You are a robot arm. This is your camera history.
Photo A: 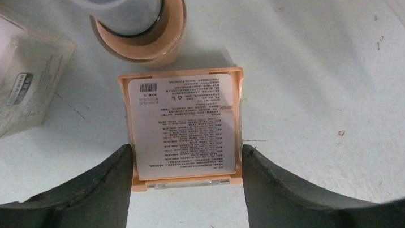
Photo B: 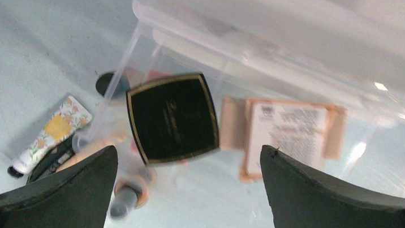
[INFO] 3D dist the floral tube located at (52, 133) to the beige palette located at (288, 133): 10.0 inches
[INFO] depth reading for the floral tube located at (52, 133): 11.0 inches
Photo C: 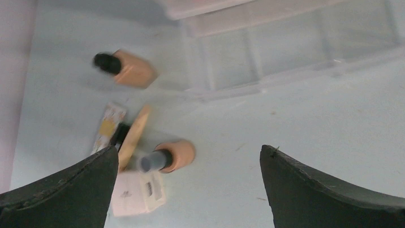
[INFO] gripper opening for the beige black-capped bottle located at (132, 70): 1.6 inches
